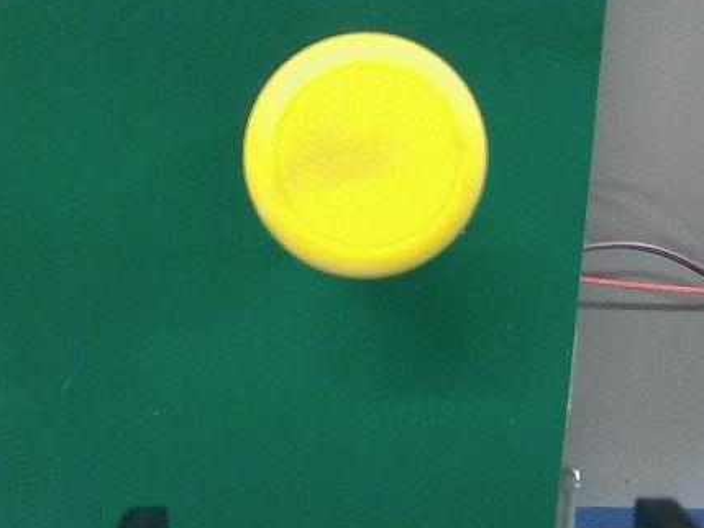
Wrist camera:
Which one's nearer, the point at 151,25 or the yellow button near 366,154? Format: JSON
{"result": "yellow button near 366,154"}
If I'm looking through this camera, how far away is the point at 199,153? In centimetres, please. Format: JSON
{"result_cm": 18.5}
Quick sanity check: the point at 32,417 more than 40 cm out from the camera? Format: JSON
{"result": false}
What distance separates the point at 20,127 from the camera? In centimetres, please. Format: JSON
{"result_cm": 18.0}
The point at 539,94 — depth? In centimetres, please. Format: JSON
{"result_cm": 18.8}
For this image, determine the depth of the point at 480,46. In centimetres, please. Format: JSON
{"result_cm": 18.6}
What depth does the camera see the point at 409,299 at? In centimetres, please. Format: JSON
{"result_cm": 19.5}
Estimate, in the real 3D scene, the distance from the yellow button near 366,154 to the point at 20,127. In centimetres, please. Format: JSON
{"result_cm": 8.8}
